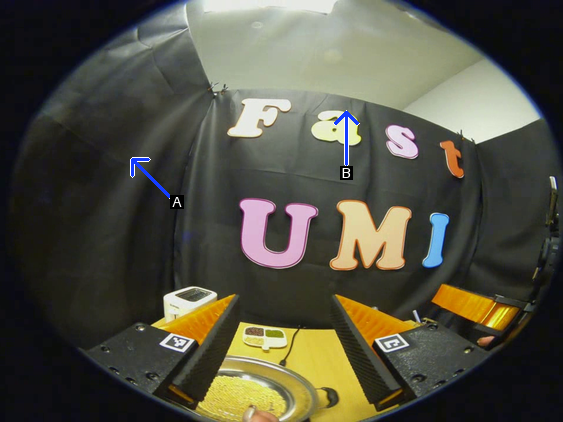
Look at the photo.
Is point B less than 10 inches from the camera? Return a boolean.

false

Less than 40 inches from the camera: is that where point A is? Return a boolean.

true

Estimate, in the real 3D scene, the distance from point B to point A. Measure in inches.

approx. 38.3 inches

